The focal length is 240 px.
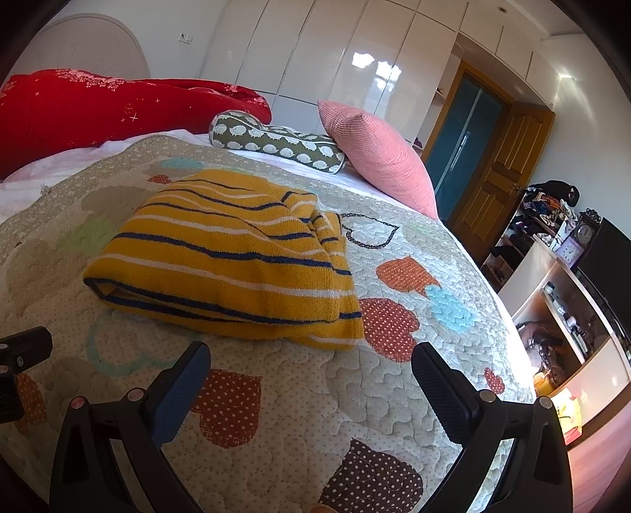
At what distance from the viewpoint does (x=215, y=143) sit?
22.36 inches

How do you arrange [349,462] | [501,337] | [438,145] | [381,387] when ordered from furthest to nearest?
[438,145] > [501,337] > [381,387] > [349,462]

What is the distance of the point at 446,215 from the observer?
2961 millimetres

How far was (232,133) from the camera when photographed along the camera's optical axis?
1.815 feet

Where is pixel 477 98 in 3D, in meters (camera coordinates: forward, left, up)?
(1.917, -2.112, 2.197)

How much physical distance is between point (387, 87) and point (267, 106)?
1.126 metres

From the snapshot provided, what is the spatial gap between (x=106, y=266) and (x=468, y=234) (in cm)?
309.1

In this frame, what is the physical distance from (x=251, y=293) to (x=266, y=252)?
3.2 centimetres

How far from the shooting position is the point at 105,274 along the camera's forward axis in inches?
4.76

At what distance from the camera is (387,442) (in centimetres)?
13.8

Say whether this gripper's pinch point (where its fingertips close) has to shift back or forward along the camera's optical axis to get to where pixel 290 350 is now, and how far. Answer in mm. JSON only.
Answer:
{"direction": "forward", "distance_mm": 56}

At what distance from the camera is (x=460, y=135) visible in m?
2.296

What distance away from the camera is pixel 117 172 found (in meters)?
0.315

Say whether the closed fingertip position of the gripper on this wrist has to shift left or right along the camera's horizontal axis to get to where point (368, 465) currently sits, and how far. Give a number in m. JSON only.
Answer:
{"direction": "right", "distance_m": 0.036}

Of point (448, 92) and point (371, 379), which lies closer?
point (371, 379)

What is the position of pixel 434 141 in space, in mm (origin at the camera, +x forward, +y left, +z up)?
(2231, -1419, 1501)

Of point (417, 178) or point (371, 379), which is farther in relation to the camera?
point (417, 178)

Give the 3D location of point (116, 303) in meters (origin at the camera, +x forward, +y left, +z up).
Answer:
(0.135, 0.144, -0.023)

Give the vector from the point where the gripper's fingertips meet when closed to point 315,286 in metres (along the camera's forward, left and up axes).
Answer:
(0.025, -0.002, 0.027)

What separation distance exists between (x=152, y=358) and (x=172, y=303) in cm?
4.4

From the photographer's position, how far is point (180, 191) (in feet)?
0.659

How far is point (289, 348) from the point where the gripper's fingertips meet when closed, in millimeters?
65

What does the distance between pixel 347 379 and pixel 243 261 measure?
0.119 meters

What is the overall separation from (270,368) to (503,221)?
2656 millimetres

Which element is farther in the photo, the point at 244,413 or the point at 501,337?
the point at 501,337

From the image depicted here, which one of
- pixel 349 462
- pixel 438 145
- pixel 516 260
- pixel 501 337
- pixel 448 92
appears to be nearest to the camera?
pixel 349 462

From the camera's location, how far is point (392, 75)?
147.0cm
